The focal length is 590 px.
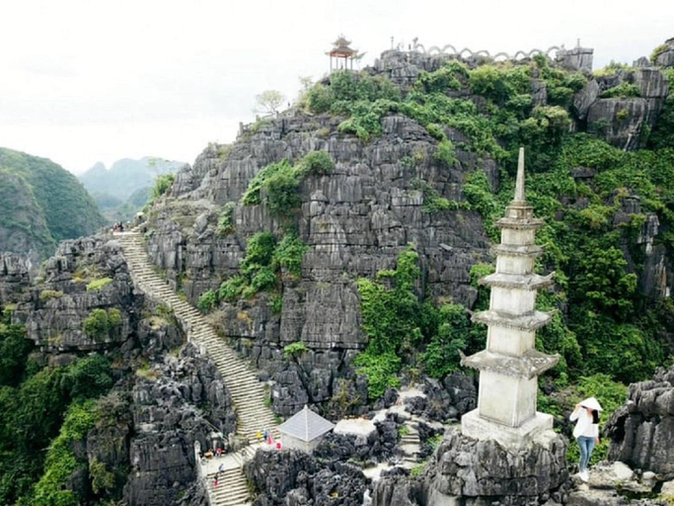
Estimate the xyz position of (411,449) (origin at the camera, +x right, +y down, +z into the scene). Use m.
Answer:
(2.81, 7.33, 22.10)

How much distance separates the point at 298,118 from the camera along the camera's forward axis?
3284 cm

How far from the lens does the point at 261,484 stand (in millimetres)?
21470

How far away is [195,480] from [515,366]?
13.7 metres

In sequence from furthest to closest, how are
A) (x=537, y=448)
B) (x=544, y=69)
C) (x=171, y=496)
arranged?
1. (x=544, y=69)
2. (x=171, y=496)
3. (x=537, y=448)

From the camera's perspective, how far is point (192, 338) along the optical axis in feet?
92.8

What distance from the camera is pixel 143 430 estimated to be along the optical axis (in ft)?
80.2

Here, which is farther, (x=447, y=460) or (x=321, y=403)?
(x=321, y=403)

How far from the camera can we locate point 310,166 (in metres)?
28.6

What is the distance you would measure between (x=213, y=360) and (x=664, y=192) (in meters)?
26.8

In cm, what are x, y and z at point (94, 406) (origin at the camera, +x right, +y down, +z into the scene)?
(-1056, 667, 2584)

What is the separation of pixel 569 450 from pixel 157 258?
21.8m

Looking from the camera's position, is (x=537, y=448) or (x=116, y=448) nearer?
(x=537, y=448)

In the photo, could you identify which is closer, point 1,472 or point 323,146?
point 1,472

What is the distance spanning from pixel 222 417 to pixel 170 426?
84.6 inches

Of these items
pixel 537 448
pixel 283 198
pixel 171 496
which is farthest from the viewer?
pixel 283 198

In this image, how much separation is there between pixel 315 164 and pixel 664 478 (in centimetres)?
1896

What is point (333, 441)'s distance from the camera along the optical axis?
73.8ft

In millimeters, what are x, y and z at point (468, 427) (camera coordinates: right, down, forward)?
(4181, 5545, 18784)

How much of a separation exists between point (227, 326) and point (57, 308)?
25.7ft

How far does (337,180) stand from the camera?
28.8 metres

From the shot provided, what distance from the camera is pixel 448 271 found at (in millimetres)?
27944

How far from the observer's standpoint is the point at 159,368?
26997 millimetres
